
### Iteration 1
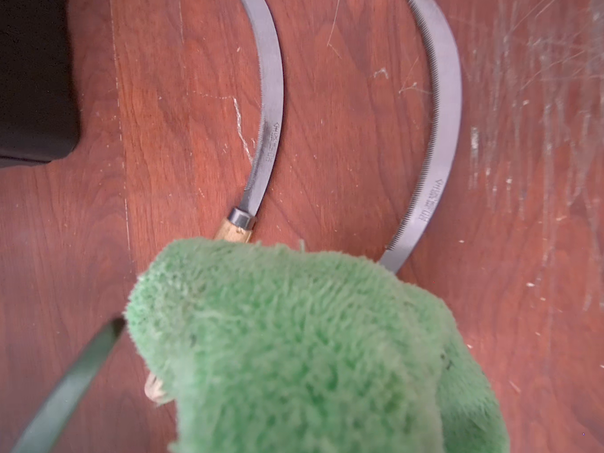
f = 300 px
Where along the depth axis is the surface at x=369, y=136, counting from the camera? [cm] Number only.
18.6
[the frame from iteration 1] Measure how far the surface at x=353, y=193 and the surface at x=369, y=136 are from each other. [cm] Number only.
3.4
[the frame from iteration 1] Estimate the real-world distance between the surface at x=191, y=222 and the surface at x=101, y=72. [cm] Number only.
12.6

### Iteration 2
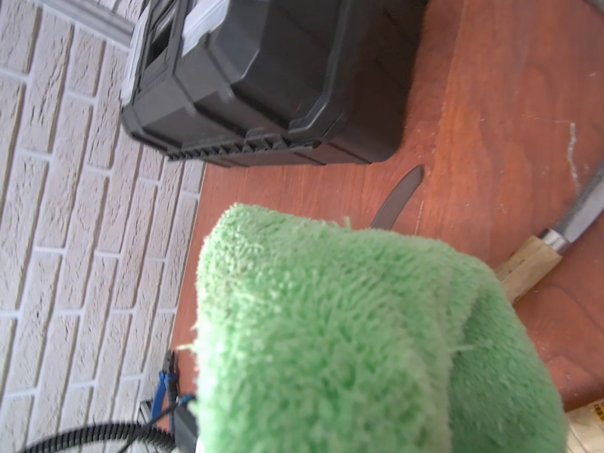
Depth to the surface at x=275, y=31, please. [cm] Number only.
19.0
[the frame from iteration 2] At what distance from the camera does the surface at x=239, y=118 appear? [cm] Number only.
25.9
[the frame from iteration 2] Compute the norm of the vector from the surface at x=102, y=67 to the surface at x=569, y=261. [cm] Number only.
76.4
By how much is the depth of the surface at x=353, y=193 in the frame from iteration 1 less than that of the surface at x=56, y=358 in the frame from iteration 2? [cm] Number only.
42.3
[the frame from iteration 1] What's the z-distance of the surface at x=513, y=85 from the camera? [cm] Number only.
16.6
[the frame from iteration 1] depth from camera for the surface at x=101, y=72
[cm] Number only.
23.7
